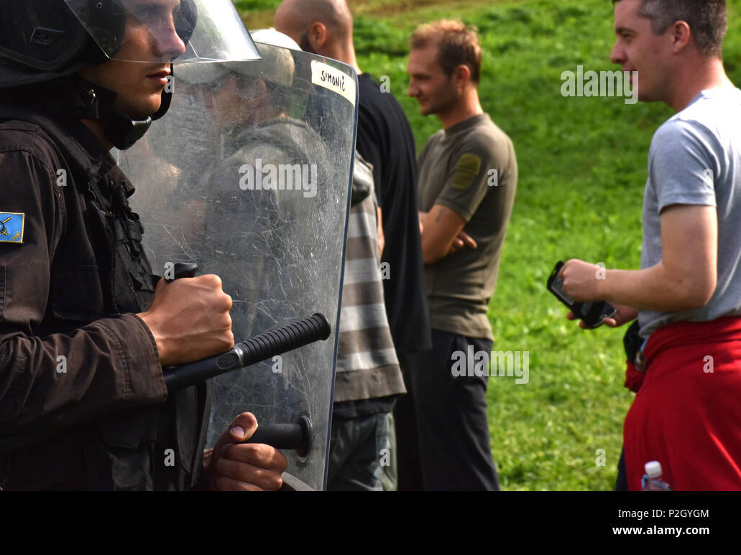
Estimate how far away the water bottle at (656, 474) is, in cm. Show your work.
Edge pixels: (656, 461), (656, 491)
Physical span ≈ 8.4 cm
Apparent span = 491 - 461 = 30 px
Focal length ≈ 1030 px
Distance from the camera = focal length * physical span / apparent span = 1030 * 8.4 / 30 = 288.4 cm
